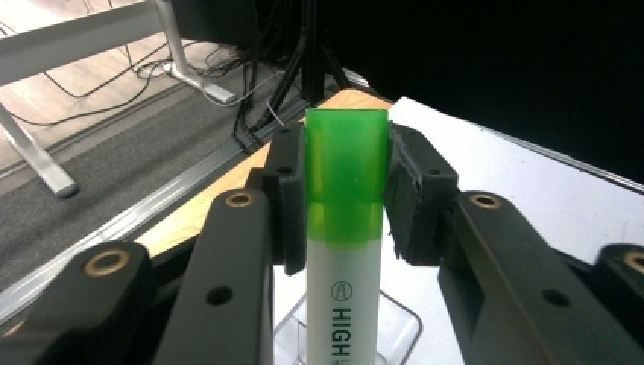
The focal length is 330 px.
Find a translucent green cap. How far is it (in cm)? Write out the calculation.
Pixel: (347, 133)
Edges: (347, 110), (347, 247)
Size in the image = 247 - 110 = 137 px
Physical size ≈ 4.3 cm
Depth = focal length * physical size / size in the image = 330 * 4.3 / 137 = 10.4 cm
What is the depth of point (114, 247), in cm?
6.4
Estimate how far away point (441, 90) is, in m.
1.22
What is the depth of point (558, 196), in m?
0.38
